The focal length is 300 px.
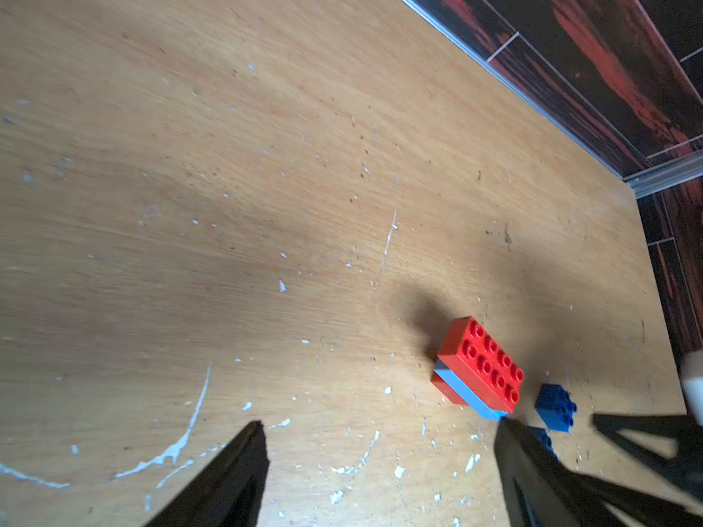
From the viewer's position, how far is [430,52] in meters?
0.368

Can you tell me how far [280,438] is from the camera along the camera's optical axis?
184 mm

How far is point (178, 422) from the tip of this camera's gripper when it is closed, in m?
0.126

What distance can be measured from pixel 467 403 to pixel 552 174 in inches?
15.52

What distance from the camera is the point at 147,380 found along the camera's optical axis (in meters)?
0.164

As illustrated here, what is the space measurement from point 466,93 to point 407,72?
105 mm

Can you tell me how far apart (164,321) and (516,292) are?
0.334m

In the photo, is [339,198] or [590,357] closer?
[339,198]

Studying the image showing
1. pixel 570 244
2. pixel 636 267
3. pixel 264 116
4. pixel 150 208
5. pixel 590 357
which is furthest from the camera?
pixel 636 267

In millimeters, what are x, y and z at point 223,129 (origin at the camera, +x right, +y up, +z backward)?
(-88, 88, -217)

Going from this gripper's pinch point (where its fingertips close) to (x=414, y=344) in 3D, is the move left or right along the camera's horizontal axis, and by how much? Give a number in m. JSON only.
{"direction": "right", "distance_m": 0.046}

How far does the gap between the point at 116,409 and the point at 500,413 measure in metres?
0.239

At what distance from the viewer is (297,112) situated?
24.9 cm

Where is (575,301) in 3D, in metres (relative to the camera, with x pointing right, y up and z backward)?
(0.316, -0.051, -0.389)

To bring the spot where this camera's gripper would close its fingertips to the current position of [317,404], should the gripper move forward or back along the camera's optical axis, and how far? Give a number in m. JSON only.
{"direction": "forward", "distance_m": 0.105}

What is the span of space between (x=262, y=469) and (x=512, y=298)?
1.030ft

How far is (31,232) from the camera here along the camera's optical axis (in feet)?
0.520

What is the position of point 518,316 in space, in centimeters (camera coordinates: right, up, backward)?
(19.0, -5.6, -31.9)

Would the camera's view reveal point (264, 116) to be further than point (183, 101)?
Yes

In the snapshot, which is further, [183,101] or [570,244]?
[570,244]

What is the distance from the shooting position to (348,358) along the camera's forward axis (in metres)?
0.217

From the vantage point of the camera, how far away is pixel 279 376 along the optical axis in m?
0.193

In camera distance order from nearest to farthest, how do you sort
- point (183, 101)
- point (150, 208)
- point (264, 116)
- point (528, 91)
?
point (150, 208), point (183, 101), point (264, 116), point (528, 91)

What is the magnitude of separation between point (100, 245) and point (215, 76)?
134 mm

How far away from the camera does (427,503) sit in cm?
21.8

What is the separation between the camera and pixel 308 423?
194mm

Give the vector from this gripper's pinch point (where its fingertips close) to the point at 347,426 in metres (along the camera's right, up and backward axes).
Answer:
(-0.010, -0.055, -0.110)
